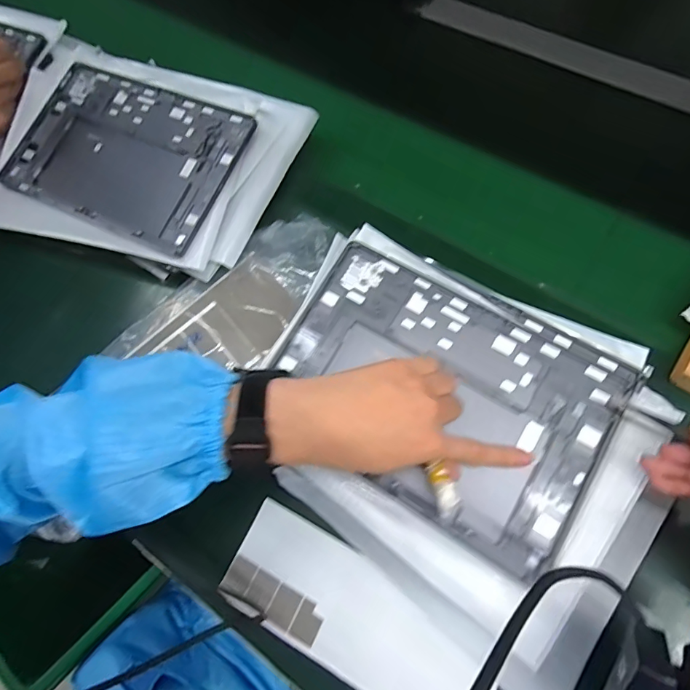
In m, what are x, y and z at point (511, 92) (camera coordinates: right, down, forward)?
(0.265, -0.404, 0.680)

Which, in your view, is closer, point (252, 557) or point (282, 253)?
point (252, 557)

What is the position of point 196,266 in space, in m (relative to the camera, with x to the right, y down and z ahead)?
(-0.143, -0.077, 0.434)

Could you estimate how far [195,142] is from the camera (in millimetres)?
462

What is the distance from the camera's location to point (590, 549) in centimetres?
31.6

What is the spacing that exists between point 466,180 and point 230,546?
0.45m

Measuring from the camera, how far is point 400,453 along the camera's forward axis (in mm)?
299

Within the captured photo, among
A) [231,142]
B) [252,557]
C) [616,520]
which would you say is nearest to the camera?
[616,520]

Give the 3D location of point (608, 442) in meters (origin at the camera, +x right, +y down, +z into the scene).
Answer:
(0.195, 0.071, 0.332)

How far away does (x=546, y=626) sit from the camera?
31.4 cm

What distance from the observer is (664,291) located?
0.43 meters

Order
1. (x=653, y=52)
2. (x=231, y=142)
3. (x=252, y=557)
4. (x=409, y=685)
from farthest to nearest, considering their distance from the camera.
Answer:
1. (x=653, y=52)
2. (x=231, y=142)
3. (x=252, y=557)
4. (x=409, y=685)

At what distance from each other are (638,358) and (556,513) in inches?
5.66

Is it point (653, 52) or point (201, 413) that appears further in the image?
point (653, 52)

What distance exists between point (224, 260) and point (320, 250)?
0.313 ft

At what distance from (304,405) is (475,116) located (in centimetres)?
64.4

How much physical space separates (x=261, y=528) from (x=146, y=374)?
0.18 m

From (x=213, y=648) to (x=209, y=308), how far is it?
1.164 feet

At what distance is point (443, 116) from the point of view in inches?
28.17

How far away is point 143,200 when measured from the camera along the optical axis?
0.46 m

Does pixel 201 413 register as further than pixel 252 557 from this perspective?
No

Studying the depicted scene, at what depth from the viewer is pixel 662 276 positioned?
1.428ft

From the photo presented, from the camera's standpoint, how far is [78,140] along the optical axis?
1.624ft
